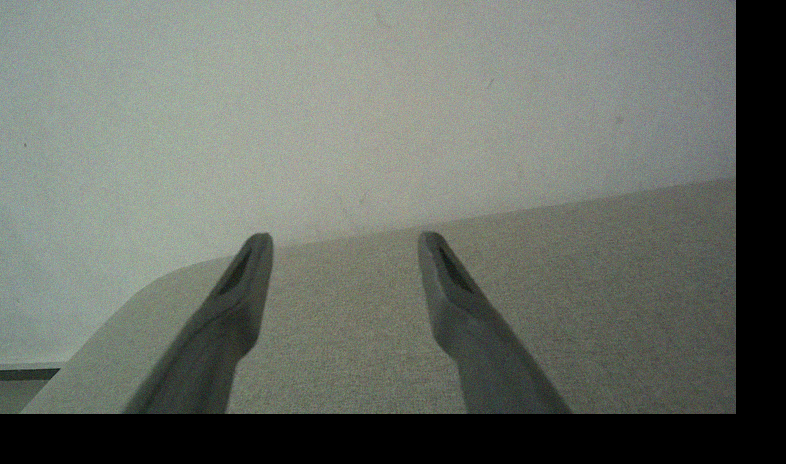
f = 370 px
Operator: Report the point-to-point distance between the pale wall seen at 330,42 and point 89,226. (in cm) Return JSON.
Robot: {"value_cm": 49.2}
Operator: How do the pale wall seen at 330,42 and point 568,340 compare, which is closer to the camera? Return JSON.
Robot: {"value": "point 568,340"}
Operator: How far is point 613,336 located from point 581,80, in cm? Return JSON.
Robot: {"value_cm": 31.8}
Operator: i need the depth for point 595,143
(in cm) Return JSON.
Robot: {"value_cm": 46.3}
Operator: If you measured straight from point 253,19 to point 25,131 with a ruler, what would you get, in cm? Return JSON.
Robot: {"value_cm": 39.0}
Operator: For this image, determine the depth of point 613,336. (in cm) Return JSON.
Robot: {"value_cm": 22.7}
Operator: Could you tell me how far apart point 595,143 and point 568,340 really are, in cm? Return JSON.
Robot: {"value_cm": 32.6}
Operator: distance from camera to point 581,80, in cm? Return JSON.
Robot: {"value_cm": 42.5}
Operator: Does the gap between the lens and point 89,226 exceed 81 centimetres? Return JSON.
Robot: {"value": false}
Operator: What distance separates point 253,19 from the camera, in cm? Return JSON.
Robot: {"value_cm": 41.3}
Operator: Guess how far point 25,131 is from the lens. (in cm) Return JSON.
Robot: {"value_cm": 50.2}
